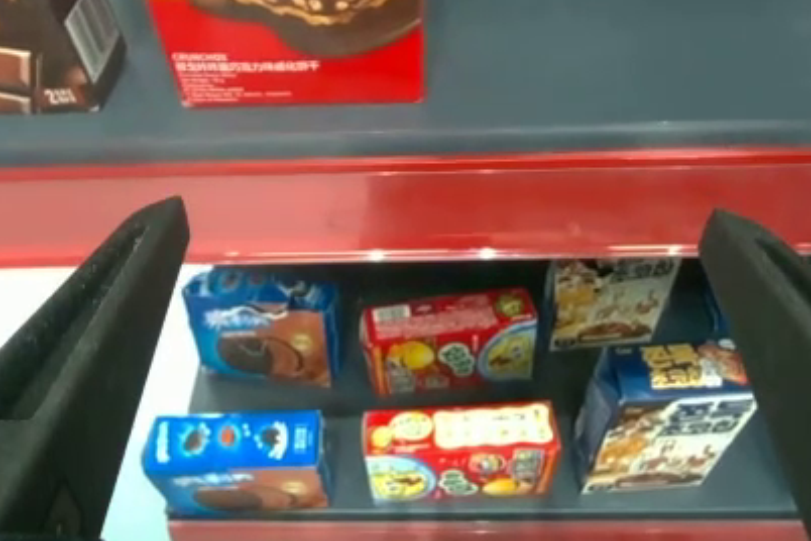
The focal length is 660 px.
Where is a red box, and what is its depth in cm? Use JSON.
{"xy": [442, 451], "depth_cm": 49.5}
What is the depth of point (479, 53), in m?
0.27
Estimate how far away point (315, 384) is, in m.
0.63
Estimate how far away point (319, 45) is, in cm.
23.7
